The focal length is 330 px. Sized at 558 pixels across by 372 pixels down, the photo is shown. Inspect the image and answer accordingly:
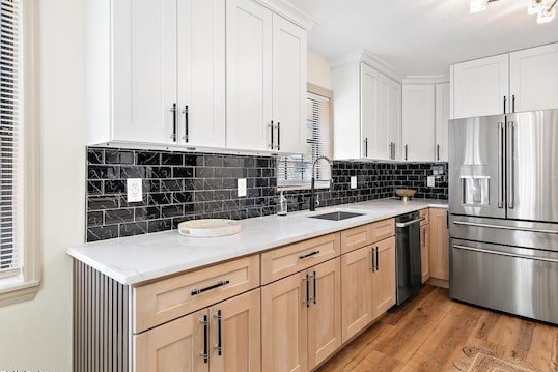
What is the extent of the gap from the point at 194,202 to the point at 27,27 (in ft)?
3.96

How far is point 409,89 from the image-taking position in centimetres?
399

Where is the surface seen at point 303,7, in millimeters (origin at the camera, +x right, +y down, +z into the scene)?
(168, -1245, 2253)

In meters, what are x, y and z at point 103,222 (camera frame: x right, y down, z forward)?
(-0.92, 0.19, 1.70)

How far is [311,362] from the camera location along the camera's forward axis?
201 cm

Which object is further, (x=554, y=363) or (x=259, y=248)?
(x=554, y=363)

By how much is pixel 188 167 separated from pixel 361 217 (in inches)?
54.8

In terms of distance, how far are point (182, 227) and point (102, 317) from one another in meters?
0.60

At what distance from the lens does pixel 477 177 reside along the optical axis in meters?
3.14

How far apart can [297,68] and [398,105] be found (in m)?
1.98

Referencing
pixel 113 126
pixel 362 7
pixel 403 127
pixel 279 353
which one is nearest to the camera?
pixel 113 126

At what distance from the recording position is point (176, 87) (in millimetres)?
1649

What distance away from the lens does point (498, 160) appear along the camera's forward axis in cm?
302

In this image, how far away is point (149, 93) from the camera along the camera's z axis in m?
1.55

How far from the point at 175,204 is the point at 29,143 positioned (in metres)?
0.79

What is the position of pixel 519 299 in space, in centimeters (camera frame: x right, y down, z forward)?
(210, 100, 298)

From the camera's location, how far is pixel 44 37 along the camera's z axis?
1.48m

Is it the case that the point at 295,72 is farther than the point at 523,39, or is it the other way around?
the point at 523,39

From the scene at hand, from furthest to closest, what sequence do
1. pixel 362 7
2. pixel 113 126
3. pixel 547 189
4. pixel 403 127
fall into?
pixel 403 127
pixel 547 189
pixel 362 7
pixel 113 126

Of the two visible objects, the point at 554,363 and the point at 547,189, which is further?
the point at 547,189

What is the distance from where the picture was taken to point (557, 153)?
8.96 feet

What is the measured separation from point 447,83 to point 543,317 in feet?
8.39

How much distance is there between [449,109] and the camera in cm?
361
